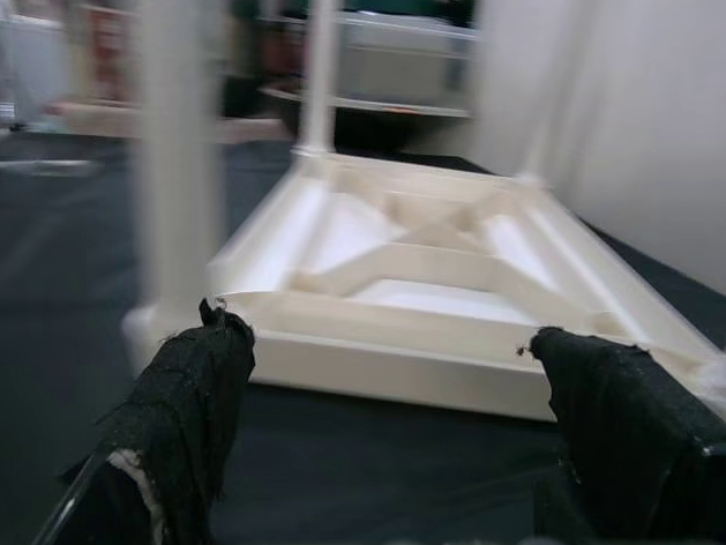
Q: Which one is closer up, pixel (581, 194) or pixel (170, 343)?
A: pixel (170, 343)
